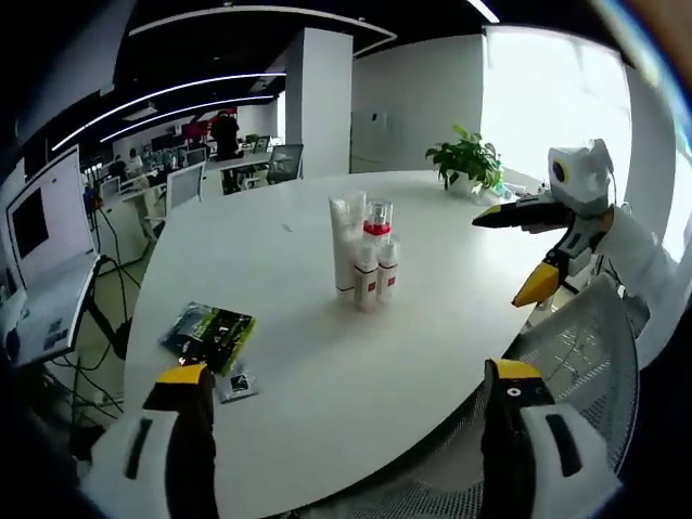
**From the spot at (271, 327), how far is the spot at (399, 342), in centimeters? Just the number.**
19.7

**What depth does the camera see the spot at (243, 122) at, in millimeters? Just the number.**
4312

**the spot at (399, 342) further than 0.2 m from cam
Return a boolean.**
true

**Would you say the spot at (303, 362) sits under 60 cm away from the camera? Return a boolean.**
true

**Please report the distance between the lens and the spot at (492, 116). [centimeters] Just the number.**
176.1

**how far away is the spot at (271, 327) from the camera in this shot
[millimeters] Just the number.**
336

